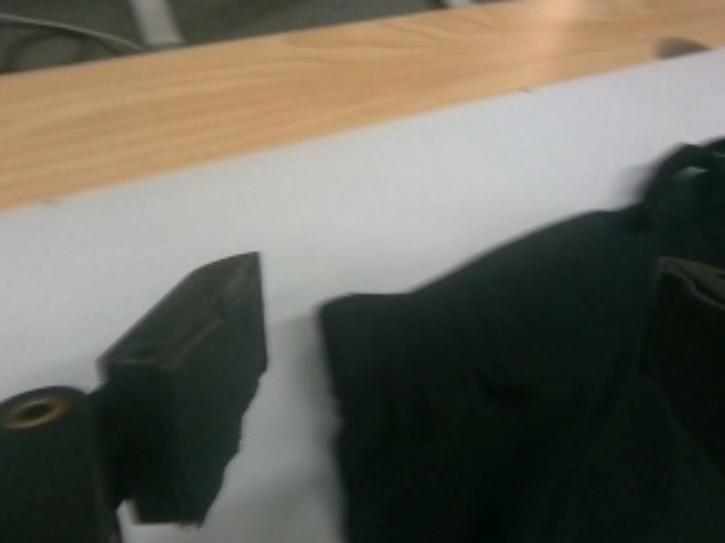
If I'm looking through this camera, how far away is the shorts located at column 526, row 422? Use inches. around 5.9 inches
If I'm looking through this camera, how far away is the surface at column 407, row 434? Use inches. around 5.8 inches
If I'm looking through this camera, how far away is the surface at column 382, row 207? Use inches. around 7.9 inches
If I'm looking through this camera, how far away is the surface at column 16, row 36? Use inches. around 48.6 inches
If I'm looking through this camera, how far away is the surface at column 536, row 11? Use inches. around 13.0 inches
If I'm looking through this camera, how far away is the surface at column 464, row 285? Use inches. around 6.7 inches
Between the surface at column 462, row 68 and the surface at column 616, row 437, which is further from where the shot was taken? the surface at column 462, row 68
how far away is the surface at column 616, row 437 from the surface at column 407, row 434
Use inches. around 2.4 inches
